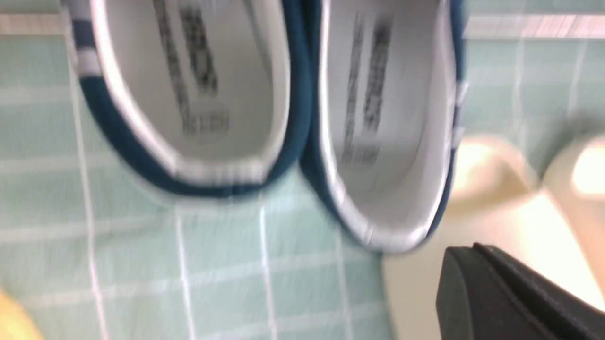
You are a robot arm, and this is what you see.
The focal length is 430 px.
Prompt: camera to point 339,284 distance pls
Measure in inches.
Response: 11 in.

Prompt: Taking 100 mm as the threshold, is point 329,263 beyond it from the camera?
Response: Yes.

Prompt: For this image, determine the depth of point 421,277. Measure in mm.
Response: 250 mm.

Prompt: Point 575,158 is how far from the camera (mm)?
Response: 316 mm.

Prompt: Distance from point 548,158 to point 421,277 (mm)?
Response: 152 mm.

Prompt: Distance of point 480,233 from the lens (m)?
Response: 0.26 m.

